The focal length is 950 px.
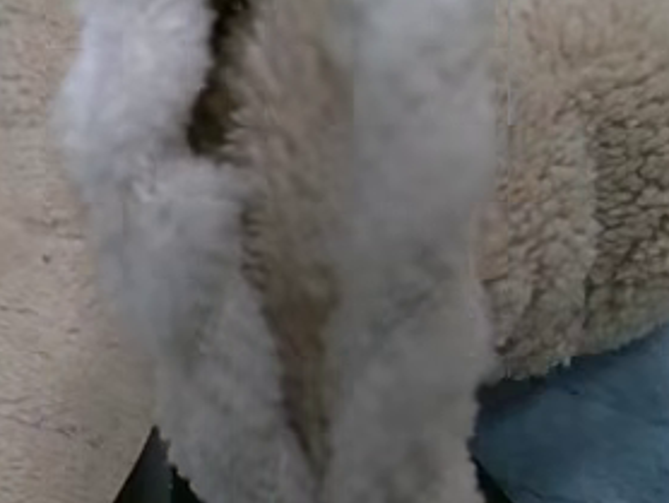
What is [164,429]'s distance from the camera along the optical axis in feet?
0.197

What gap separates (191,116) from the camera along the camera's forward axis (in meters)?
0.062

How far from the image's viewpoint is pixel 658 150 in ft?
0.258

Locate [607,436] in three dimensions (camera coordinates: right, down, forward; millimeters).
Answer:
(25, 18, 94)

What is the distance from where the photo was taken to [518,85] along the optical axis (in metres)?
0.077

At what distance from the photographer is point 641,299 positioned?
0.083 metres

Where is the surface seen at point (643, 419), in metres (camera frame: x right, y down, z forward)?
(0.028, 0.016, 0.092)

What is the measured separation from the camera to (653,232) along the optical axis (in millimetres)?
81

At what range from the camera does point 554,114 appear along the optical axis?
7.7 centimetres

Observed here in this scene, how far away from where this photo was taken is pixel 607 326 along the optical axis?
0.084m

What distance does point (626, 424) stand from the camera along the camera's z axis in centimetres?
9.3

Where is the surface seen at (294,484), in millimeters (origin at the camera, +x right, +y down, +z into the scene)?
(-3, 15, 61)
